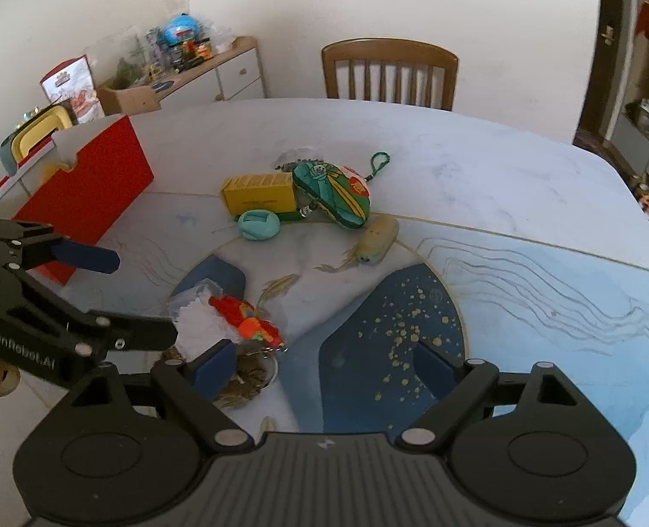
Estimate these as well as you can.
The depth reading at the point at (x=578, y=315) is 8.2in.
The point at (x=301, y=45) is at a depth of 38.9in.
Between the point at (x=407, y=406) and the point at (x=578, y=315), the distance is 6.8in.
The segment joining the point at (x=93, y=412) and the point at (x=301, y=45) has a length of 49.6in.
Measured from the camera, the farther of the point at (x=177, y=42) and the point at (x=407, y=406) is the point at (x=177, y=42).
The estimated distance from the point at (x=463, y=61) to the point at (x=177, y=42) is 40.8in.
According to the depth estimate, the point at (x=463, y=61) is 34.6in from the camera.
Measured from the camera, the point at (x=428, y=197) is 12.5in away.
